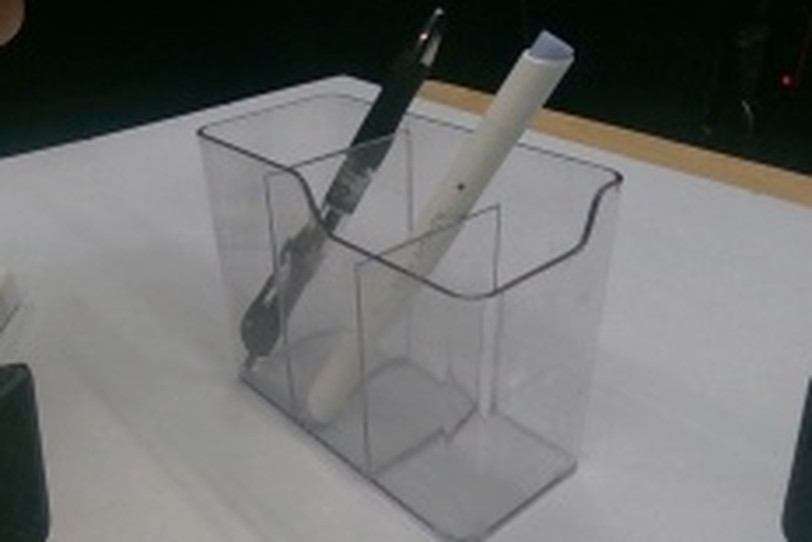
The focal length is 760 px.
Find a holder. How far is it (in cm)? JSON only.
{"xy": [460, 421], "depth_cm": 20.3}
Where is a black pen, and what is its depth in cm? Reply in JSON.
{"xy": [299, 260], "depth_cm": 23.1}
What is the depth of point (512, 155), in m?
0.23
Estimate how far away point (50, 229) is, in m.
0.45
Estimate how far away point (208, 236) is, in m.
0.43
